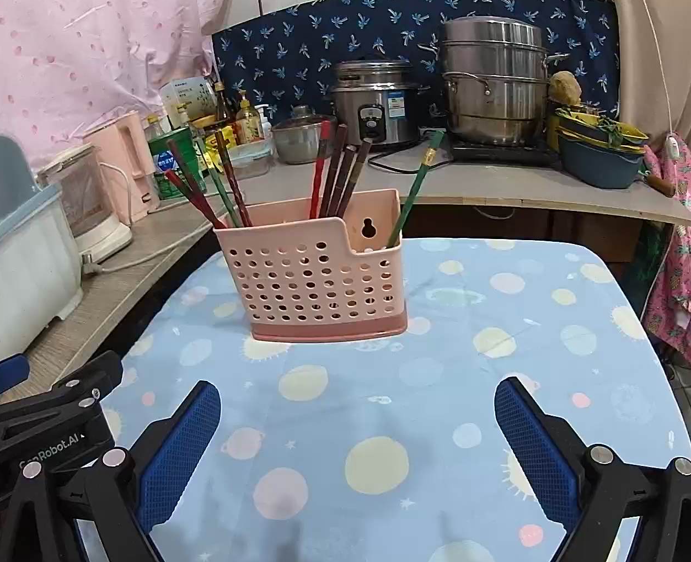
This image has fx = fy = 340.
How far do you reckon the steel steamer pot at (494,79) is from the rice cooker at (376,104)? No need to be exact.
31 centimeters.
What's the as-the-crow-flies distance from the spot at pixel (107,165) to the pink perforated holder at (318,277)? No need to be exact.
55 centimeters.
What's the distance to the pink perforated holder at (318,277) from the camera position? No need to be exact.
34 centimeters.
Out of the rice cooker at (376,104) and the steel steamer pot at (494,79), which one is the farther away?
The rice cooker.
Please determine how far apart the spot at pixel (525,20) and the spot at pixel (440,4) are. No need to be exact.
28 centimeters.
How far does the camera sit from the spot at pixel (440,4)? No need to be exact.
78 centimeters.
